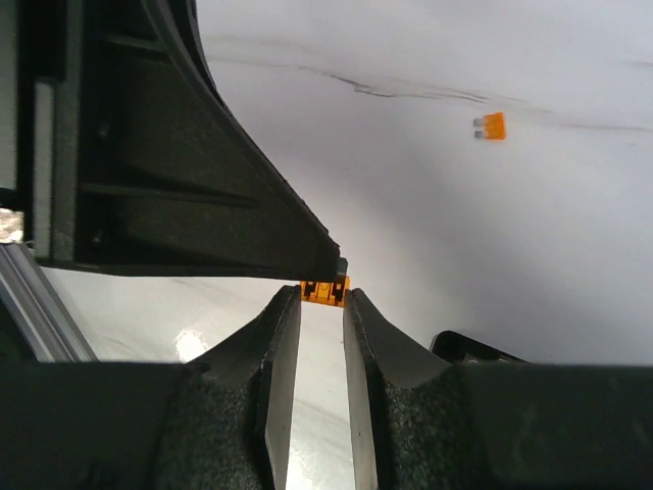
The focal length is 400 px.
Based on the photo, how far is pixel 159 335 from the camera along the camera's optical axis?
0.282 meters

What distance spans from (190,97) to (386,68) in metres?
0.222

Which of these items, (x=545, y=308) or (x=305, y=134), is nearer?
(x=545, y=308)

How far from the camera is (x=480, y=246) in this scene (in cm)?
25.6

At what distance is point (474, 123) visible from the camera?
0.275 m

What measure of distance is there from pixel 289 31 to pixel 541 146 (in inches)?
8.33

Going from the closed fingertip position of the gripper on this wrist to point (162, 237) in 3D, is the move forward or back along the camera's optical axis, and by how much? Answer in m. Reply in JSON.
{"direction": "back", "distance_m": 0.029}

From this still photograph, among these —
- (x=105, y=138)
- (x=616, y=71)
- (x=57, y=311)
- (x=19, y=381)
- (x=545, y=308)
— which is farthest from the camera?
(x=57, y=311)

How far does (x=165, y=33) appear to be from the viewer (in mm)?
101

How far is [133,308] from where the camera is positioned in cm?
29.2

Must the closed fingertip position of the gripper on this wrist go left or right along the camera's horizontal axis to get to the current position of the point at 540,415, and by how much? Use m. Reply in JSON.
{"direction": "right", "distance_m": 0.022}

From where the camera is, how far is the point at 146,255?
0.385ft

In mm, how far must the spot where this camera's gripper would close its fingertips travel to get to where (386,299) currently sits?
119

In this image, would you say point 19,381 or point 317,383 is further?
point 317,383

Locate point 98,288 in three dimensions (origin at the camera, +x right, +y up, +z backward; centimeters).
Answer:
(-17.5, -3.1, -30.2)

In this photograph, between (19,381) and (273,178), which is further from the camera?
(273,178)

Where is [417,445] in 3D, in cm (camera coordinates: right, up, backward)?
(1.0, -2.2, -4.4)

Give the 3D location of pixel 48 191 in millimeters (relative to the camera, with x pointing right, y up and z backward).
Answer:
(-71, 14, -100)

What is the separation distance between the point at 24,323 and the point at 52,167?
0.275m

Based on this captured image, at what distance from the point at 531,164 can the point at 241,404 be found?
10.58 inches

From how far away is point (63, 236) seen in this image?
4.03 inches

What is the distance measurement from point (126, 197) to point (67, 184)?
17 mm

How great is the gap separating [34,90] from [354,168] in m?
0.208

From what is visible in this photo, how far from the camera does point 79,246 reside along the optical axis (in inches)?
4.15

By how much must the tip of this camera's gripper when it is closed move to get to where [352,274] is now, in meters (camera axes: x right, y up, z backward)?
(0.021, 0.001, -0.117)

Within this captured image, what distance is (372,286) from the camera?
0.860 ft

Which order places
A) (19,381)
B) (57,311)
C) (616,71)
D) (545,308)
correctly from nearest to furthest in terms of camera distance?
(19,381) < (545,308) < (616,71) < (57,311)
